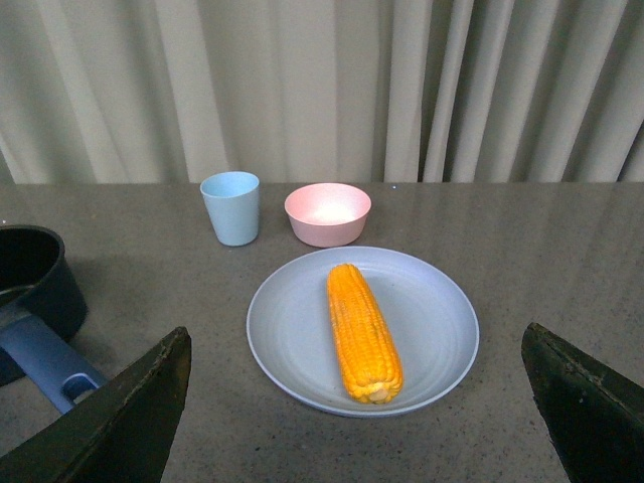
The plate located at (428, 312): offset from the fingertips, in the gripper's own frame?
103 millimetres right / 202 millimetres down / 255 millimetres forward
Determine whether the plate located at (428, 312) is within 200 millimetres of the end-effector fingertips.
No
